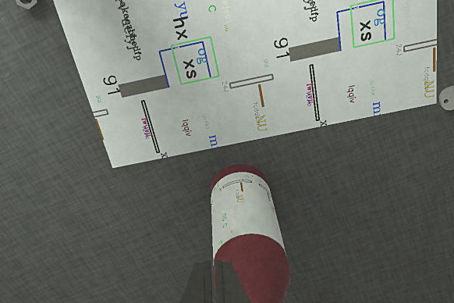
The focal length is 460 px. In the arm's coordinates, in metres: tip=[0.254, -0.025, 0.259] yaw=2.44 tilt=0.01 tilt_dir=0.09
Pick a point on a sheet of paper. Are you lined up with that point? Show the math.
Sheet of paper: at (243, 46)
Spot straight below the gripper: (204, 32)
Error right in the picture ≈ 0.032 m
Error up in the picture ≈ -0.013 m
Picture right, in the arm's axes = (cos(yaw), sin(yaw)) = (cos(2.44), sin(2.44)) = (-0.764, 0.645)
Picture up, in the arm's axes = (-sin(yaw), cos(yaw)) = (-0.645, -0.764)
Move = error right · picture right + error up · picture up = 0.032 · (-0.764, 0.645) + (-0.013) · (-0.645, -0.764) = (-0.016, 0.031) m
Goal = tip + move = (0.254, -0.025) + (-0.016, 0.031) = (0.238, 0.006) m
Length of the move = √((-0.016)² + 0.031²) = 0.035 m
Lined up (within 0.02 m)? 0.035 ≥ 0.02, so no
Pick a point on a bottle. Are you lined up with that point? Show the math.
Bottle: at (250, 239)
Spot straight below the gripper: (204, 32)
Error right in the picture ≈ 0.027 m
Error up in the picture ≈ -0.124 m
Picture right, in the arm's axes = (cos(yaw), sin(yaw)) = (cos(2.44), sin(2.44)) = (-0.764, 0.645)
Picture up, in the arm's axes = (-sin(yaw), cos(yaw)) = (-0.645, -0.764)
Move = error right · picture right + error up · picture up = 0.027 · (-0.764, 0.645) + (-0.124) · (-0.645, -0.764) = (0.059, 0.112) m
Goal = tip + move = (0.254, -0.025) + (0.059, 0.112) = (0.313, 0.087) m
Length of the move = √(0.059² + 0.112²) = 0.127 m
Lined up (within 0.02 m)? 0.127 ≥ 0.02, so no
